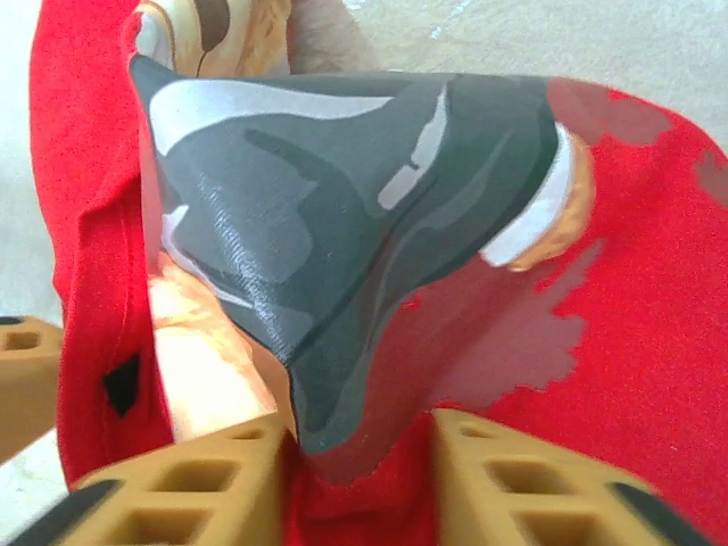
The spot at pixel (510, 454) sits 7 cm from the camera.
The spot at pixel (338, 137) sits 7 cm from the camera.
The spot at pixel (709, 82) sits 12 cm from the camera.
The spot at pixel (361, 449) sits 8 cm from the camera.
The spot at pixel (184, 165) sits 7 cm from the camera.
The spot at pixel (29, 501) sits 28 cm from the camera.
